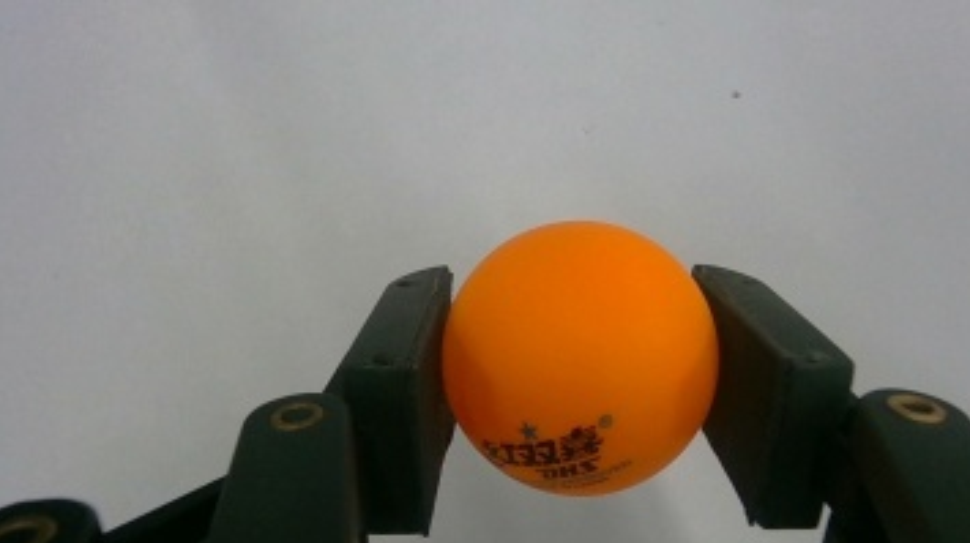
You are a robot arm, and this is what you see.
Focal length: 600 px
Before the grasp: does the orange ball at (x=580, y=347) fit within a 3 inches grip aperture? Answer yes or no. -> yes
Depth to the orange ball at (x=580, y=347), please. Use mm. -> 83
